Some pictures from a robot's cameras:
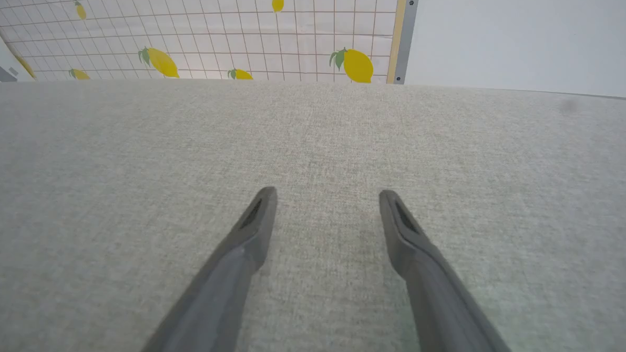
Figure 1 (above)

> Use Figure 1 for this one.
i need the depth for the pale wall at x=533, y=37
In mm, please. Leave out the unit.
722
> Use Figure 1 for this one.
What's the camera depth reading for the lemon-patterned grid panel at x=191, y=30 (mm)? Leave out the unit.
700
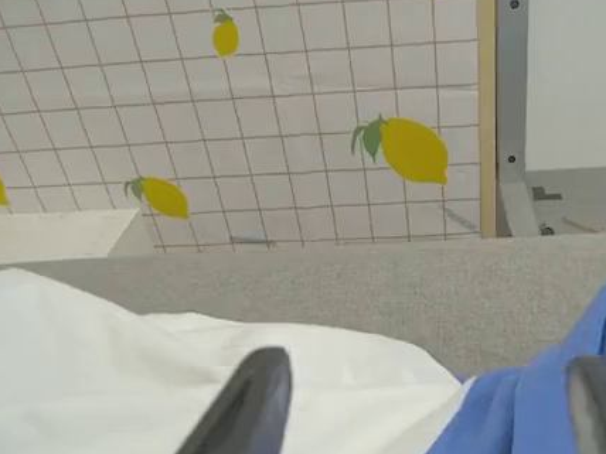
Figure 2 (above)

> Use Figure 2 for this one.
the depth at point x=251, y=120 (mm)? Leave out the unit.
888
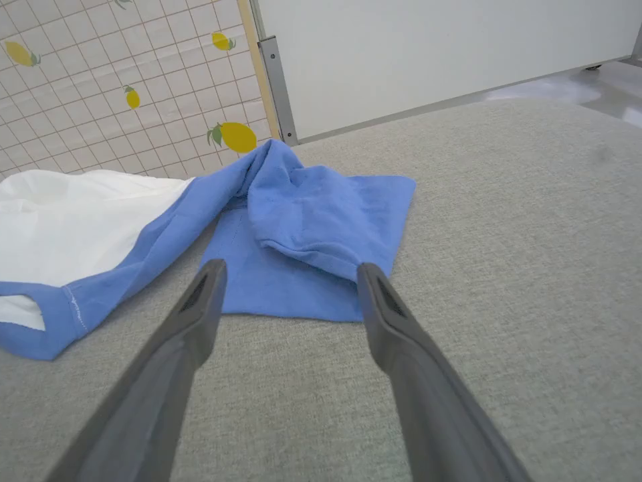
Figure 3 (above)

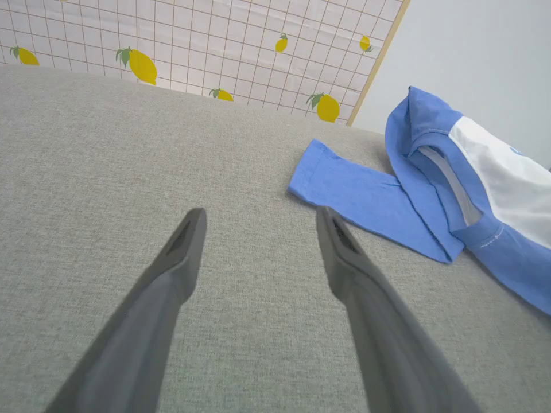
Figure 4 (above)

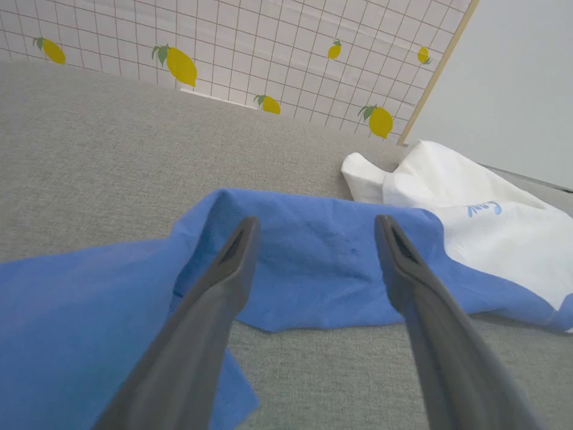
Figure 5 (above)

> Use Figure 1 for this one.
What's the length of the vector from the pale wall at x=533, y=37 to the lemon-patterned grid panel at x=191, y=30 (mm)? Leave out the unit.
985
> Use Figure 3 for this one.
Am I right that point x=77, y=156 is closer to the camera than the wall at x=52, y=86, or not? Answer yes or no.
No
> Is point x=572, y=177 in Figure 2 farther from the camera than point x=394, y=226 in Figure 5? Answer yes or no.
Yes
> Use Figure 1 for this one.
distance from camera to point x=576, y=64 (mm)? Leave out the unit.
746
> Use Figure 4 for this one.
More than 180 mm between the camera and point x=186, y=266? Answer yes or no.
No
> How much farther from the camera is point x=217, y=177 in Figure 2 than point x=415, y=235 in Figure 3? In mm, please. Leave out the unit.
727
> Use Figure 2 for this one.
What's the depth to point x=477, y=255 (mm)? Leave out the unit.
377
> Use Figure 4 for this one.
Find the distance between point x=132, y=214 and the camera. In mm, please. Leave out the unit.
186
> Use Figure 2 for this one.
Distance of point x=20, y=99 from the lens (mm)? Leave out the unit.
928
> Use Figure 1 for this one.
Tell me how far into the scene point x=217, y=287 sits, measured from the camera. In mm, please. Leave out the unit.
65
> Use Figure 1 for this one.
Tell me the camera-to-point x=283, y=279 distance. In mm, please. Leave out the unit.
88
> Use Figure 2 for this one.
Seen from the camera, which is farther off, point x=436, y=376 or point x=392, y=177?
point x=392, y=177
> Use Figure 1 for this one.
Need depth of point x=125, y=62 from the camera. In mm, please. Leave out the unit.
799
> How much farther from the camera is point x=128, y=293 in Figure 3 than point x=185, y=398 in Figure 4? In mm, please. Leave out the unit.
61
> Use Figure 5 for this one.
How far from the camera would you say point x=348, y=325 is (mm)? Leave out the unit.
162
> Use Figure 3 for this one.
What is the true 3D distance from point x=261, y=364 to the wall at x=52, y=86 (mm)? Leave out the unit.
841
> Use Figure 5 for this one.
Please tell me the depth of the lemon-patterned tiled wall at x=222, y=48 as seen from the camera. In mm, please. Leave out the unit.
752
